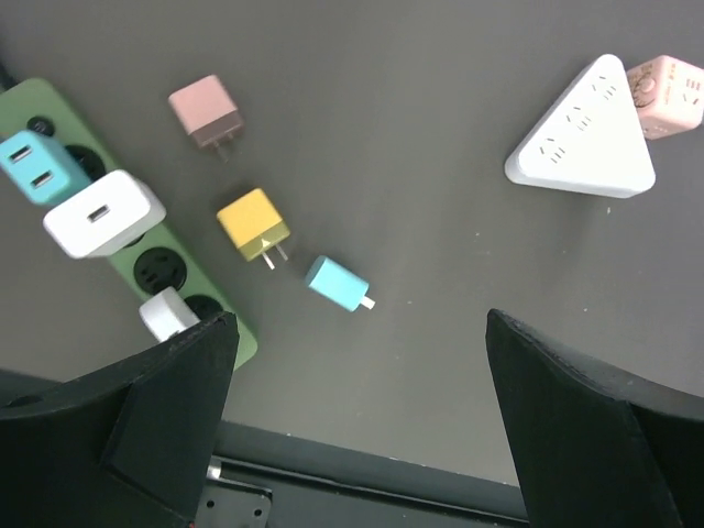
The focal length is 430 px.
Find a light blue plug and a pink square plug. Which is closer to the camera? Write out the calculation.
Light blue plug: pixel (35, 160), depth ≈ 25.1 cm
Pink square plug: pixel (666, 85), depth ≈ 39.0 cm
Comparison: 25.1 < 39.0
Closer: light blue plug
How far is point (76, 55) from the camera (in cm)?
32.0
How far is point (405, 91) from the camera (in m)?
0.385
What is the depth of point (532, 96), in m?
0.416
